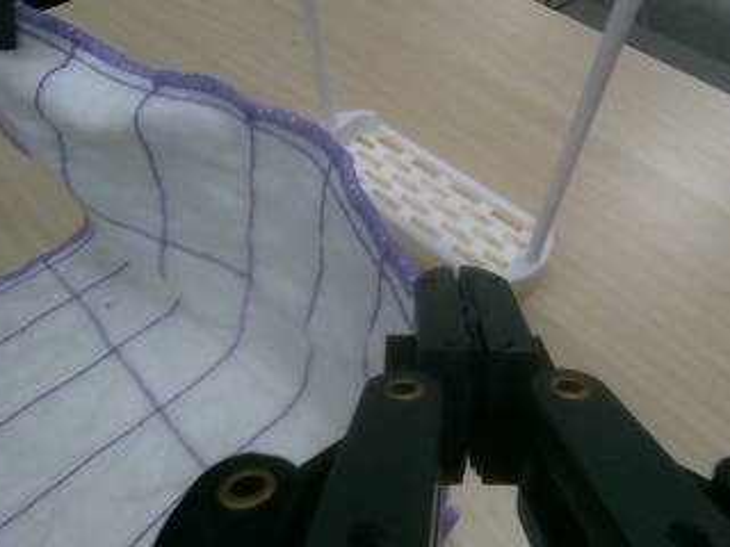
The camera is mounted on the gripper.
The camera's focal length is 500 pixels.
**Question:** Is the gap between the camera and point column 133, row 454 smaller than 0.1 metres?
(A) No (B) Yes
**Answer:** A

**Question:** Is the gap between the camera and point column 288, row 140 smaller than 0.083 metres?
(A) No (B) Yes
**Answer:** A

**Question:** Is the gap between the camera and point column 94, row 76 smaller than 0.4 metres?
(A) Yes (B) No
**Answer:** A

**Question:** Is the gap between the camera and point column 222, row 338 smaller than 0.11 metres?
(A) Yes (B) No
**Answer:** B

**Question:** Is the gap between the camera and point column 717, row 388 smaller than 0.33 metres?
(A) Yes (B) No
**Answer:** A

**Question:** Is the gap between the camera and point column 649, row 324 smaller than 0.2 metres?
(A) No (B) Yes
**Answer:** A

